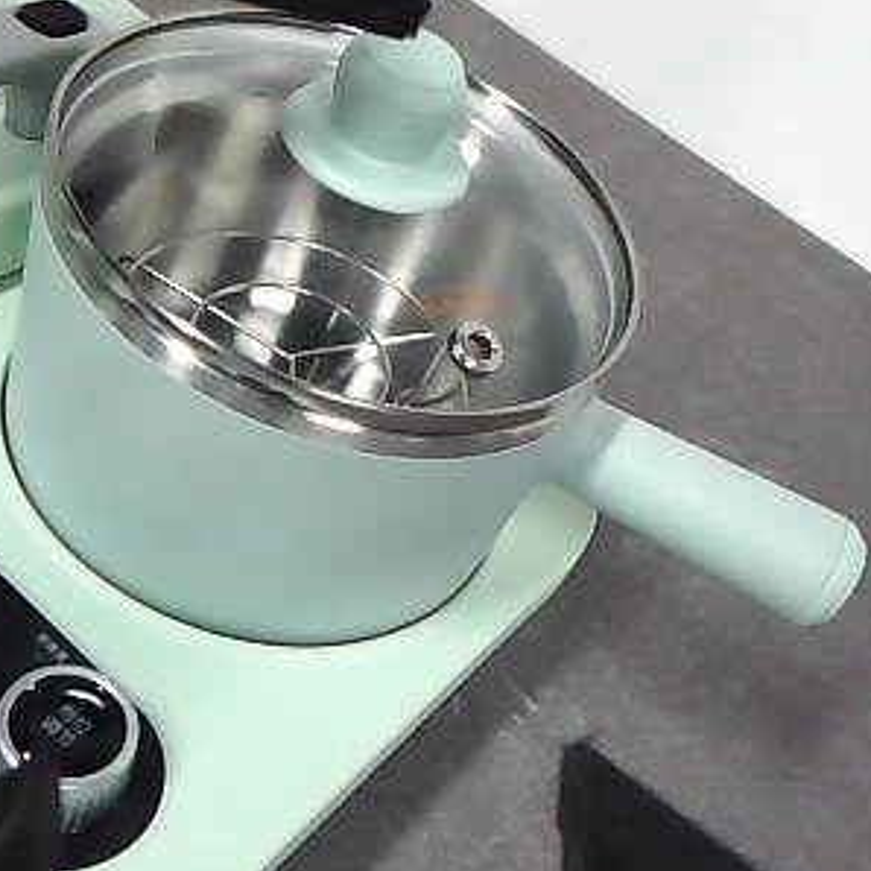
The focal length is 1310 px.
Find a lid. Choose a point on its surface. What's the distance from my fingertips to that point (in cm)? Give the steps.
Where the fingertips would meet: pixel (317, 794), depth ≈ 12.3 cm
Lid: pixel (305, 211), depth ≈ 33.5 cm
Ahead = object depth - fingertip depth = 33.5 - 12.3 = 21.2 cm
Right of the fingertips ≈ -0.1 cm
Down from the fingertips ≈ -9.8 cm
Total distance = √(ahead² + right² + down²) = √(21.2² + (-0.1)² + (-9.8)²) = 23.4 cm
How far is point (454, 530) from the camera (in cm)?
33.2
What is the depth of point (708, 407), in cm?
56.8
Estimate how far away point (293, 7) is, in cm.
27.3
